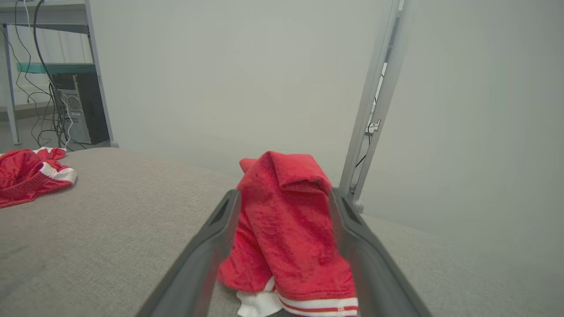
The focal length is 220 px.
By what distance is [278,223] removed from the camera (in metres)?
0.18

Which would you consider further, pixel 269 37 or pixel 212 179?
pixel 269 37

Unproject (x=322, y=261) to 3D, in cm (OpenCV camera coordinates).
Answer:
(3.8, 8.0, 19.7)

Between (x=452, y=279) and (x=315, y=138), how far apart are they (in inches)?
18.37

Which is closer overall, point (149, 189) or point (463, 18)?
point (149, 189)

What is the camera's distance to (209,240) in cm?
7.3

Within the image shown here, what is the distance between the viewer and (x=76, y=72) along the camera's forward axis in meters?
1.20

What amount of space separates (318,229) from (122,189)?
13.44 inches

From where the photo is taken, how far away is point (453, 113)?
517mm

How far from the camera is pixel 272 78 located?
24.54 inches

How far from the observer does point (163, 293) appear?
5.5 cm

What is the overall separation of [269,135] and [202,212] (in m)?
0.41

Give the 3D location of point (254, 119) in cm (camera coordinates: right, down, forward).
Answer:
(-8.5, -17.2, 68.7)

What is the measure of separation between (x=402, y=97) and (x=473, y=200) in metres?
0.34

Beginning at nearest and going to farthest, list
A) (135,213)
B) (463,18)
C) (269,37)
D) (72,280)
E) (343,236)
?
1. (343,236)
2. (72,280)
3. (135,213)
4. (463,18)
5. (269,37)

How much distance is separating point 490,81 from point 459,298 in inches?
19.46

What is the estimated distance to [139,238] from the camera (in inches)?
10.26

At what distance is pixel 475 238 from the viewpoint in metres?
0.60

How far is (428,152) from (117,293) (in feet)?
2.22

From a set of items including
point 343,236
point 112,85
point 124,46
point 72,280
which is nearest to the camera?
point 343,236

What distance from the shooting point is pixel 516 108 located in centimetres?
46.5

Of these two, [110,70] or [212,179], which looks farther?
[110,70]

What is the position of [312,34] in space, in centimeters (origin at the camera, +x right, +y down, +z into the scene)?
(7.9, -36.1, 55.4)
